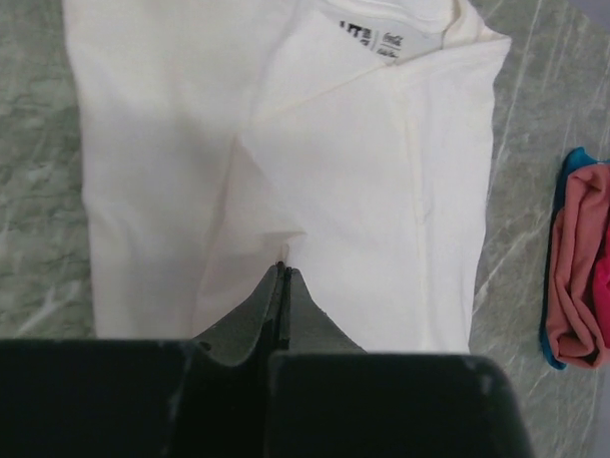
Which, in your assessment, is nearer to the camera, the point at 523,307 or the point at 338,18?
the point at 338,18

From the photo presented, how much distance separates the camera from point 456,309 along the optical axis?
11.76 inches

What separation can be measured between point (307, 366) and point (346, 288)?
0.205m

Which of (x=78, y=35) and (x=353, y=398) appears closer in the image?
(x=353, y=398)

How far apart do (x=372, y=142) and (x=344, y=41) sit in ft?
0.189

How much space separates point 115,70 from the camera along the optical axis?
15.2 cm

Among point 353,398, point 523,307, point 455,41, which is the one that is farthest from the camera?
point 523,307

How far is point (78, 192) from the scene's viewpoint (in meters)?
0.153

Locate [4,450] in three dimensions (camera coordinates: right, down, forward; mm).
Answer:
(-22, 16, 29)

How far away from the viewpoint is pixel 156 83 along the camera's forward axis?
0.161m

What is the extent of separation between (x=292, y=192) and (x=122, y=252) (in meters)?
0.087

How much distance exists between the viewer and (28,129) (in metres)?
0.141

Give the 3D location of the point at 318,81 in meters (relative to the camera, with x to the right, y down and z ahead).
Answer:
(0.007, -0.077, 0.205)

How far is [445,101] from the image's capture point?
25.8 centimetres

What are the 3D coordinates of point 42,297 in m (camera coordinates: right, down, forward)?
(-0.102, 0.027, 0.150)

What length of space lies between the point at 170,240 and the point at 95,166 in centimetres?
4.3

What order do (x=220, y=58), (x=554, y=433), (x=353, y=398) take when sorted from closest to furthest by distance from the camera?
(x=353, y=398), (x=220, y=58), (x=554, y=433)

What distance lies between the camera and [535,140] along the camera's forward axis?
362 millimetres

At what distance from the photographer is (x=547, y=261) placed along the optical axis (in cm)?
41.0

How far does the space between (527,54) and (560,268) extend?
0.209 m

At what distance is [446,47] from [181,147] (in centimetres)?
19.3

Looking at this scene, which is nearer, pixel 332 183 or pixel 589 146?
pixel 332 183

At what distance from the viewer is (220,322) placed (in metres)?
0.091
